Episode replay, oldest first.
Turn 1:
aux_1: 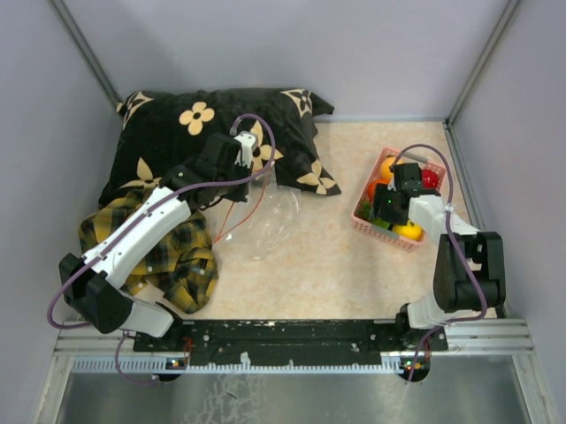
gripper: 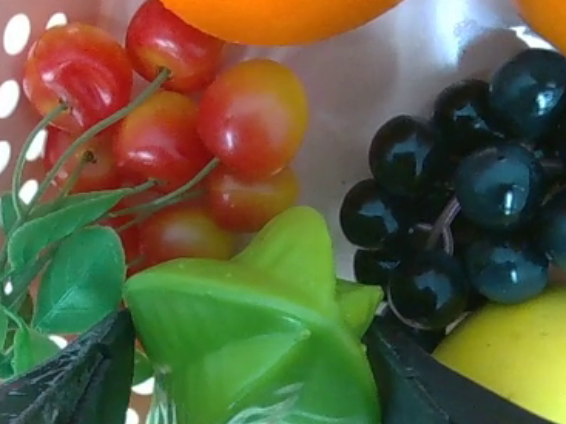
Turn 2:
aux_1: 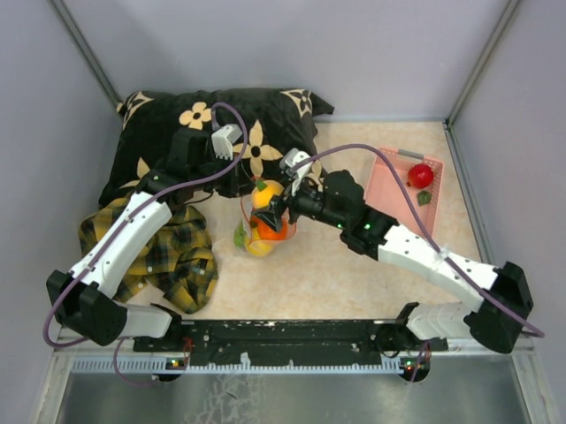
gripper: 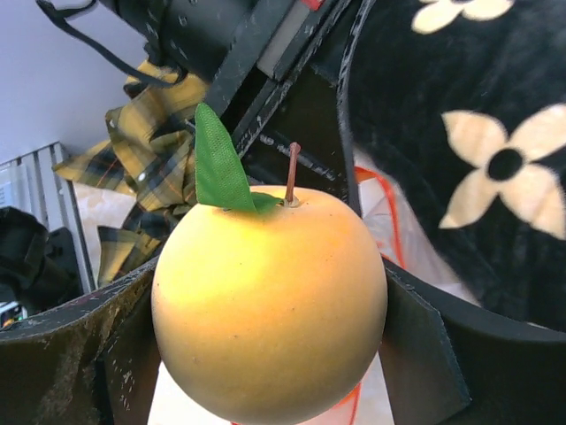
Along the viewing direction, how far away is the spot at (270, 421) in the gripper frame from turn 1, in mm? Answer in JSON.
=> {"value_mm": 114}
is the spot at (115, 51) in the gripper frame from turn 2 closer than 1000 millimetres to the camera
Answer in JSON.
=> {"value": true}
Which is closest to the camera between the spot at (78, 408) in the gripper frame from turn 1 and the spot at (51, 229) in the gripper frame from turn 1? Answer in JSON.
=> {"value": "spot at (78, 408) in the gripper frame from turn 1"}
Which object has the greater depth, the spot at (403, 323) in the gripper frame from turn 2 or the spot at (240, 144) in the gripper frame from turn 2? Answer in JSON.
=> {"value": "spot at (240, 144) in the gripper frame from turn 2"}
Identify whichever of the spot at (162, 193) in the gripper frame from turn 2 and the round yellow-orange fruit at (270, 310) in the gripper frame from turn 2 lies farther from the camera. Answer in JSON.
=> {"value": "spot at (162, 193) in the gripper frame from turn 2"}
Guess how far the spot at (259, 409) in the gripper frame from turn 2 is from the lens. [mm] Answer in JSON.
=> {"value_mm": 92}
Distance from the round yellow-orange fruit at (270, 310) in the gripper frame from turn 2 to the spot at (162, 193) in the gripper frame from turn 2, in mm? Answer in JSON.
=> {"value_mm": 393}
